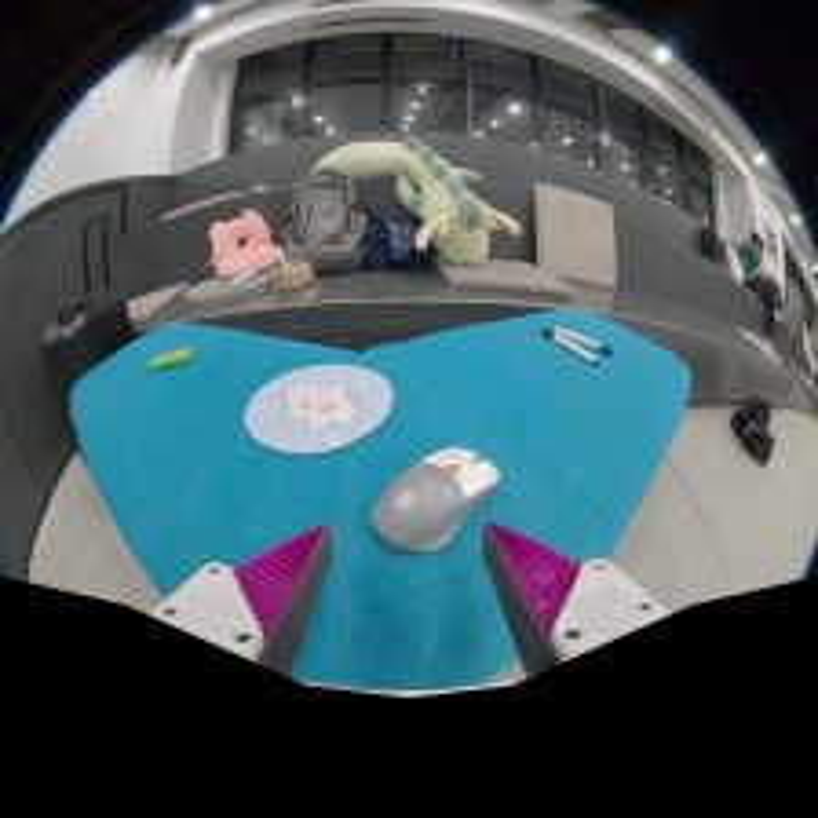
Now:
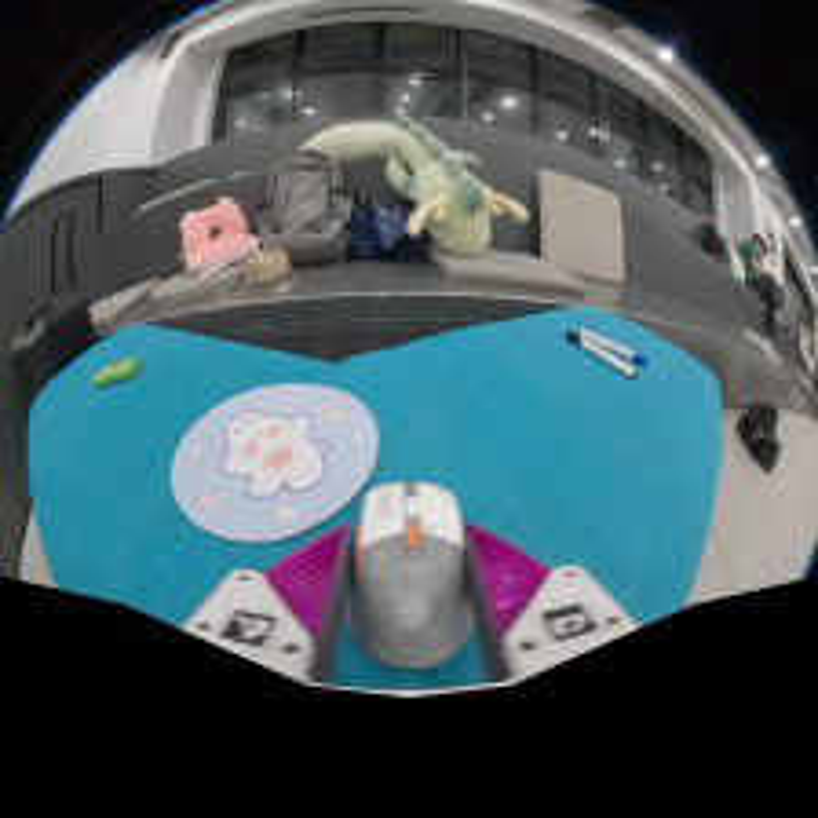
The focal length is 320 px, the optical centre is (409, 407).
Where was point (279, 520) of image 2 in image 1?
[328, 440]
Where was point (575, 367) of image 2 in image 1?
[545, 355]
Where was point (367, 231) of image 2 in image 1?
[380, 244]
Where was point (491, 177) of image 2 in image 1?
[490, 193]
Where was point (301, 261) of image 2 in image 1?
[323, 270]
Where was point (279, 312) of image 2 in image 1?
[308, 314]
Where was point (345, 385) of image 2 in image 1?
[369, 365]
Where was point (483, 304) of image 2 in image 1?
[480, 309]
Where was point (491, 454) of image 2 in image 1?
[469, 407]
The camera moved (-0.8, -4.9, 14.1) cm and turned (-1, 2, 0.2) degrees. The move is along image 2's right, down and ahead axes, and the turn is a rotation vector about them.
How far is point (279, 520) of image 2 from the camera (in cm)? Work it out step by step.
In image 1: (328, 440)
Lens distortion: too large to triangulate
Estimated depth ~ 20.6 cm
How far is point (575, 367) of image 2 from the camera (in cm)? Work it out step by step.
In image 1: (545, 355)
Lens distortion: too large to triangulate
Estimated depth ~ 42.2 cm
